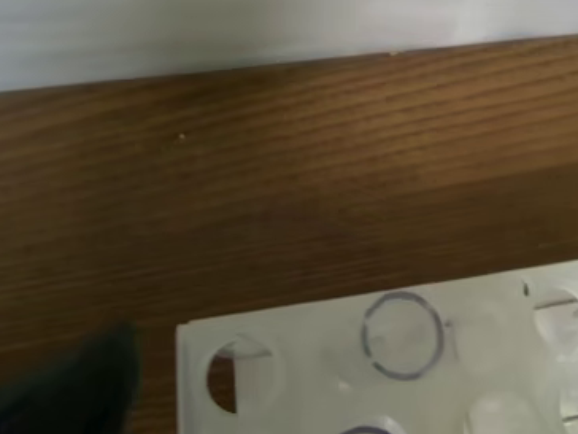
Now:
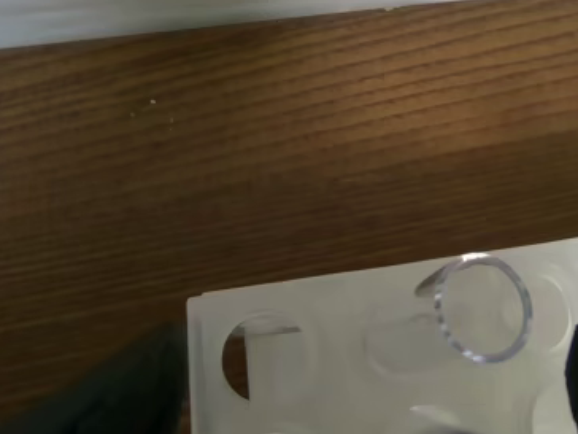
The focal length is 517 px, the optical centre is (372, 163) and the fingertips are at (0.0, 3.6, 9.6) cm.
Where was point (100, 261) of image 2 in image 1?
[133, 280]
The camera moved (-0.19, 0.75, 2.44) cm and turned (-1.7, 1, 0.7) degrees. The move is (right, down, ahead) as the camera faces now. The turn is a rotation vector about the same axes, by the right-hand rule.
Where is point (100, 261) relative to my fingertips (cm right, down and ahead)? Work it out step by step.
Match in image 1: (133, 280)
Lens distortion: small
Corrected for the turn = (133, 280) rotated by (1.7, -1, -0.7) degrees = (125, 268)
Disparity in x = 125 − 100 = 25 px
Pixels from centre = 125 − 372 = -247 px
Depth = (focal length × move right − pixels from centre × move ahead) / disparity = (517 × (-0.19) − (-247) × 2.44) / 25 = (-98.23 − (-602.68)) / 25 = 504.45 / 25 = 20.2 cm
Right of the camera = (x − centre x) × depth / focal length = (100 − 372) × 20.2 / 517 = -10.6 cm
Down from the camera = (y − centre y) × depth / focal length = (261 − 163) × 20.2 / 517 = 3.8 cm
Offset = (right, down, depth) − fingertips = (-10.6, 3.8, 20.2) − (0.0, 3.6, 9.6) = (-10.6, 0.2, 10.6) cm
Would closing now pinch that exact spot? no
